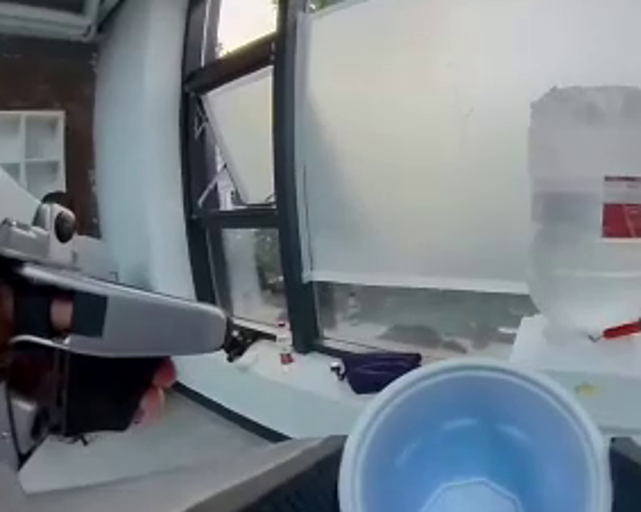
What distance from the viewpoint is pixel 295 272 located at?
168.5 cm

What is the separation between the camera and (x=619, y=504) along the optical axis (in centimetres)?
4.7

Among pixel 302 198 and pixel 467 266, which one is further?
pixel 302 198

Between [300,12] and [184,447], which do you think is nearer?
[300,12]

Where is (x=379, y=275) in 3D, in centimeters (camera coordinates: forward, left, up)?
(147.1, -24.4, -8.2)

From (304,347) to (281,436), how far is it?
0.430 meters

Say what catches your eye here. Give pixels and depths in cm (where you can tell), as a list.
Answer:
- blue plastic cup [472,488]: 8.3 cm
- clear bottle [594,202]

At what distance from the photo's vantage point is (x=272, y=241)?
1.929 metres

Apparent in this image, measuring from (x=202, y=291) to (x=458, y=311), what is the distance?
5.446 feet

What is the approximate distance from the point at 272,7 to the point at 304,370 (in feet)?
5.888

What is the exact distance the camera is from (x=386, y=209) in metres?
1.394

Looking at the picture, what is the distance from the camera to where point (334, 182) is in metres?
1.558

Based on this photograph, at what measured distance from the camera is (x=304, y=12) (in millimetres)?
1536

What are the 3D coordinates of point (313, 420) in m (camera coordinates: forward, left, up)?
(1.399, 0.062, -0.672)

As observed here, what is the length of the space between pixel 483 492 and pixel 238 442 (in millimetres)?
1899

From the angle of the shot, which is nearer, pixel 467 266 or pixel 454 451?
pixel 454 451

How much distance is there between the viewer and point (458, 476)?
8.6 centimetres

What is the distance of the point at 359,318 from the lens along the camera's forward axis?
164.8 cm
